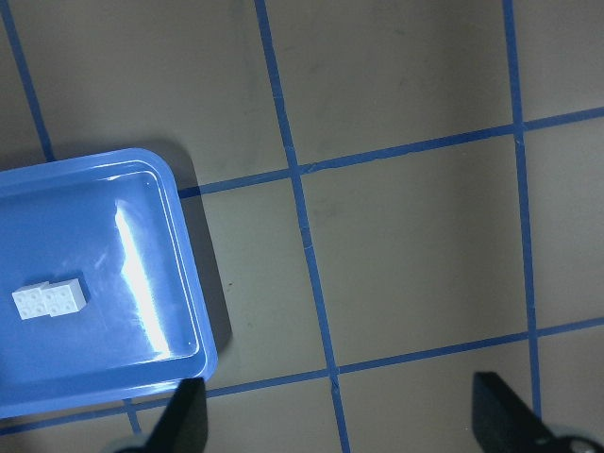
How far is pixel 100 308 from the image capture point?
0.493m

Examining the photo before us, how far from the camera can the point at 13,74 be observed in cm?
43.3

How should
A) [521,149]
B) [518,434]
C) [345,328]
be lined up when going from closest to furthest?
[518,434] → [521,149] → [345,328]

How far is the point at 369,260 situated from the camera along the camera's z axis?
0.487m

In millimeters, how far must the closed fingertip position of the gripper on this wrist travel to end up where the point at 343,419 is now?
417

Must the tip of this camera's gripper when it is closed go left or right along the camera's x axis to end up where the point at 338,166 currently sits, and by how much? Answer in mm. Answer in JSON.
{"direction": "right", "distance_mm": 24}

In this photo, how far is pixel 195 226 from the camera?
473 mm

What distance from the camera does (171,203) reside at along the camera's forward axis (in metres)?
0.437

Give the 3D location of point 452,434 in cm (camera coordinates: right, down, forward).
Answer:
(18.5, 25.9, 54.5)

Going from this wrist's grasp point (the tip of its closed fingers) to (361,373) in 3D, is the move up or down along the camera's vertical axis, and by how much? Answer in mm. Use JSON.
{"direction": "down", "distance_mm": 116}

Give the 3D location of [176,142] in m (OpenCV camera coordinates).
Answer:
(-0.131, -0.086, 0.452)

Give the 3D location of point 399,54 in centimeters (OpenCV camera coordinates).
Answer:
(9.5, -17.1, 43.7)

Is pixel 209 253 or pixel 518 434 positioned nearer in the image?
pixel 518 434

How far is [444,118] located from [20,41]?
0.428 m

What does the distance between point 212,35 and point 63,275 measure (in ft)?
0.993

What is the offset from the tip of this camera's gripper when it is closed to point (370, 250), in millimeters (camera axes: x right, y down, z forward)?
(62, -31, 325)

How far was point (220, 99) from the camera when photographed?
0.443 m

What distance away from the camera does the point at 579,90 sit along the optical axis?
0.449 m

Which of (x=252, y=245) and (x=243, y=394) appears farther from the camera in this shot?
(x=243, y=394)

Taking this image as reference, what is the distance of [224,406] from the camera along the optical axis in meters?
0.527

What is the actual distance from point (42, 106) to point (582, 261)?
60.2 centimetres

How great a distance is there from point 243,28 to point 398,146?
0.194 m

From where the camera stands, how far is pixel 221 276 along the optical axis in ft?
1.601

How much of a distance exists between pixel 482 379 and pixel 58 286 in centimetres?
45.5

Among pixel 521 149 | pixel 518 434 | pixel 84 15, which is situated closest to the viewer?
pixel 518 434

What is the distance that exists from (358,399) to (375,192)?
252mm
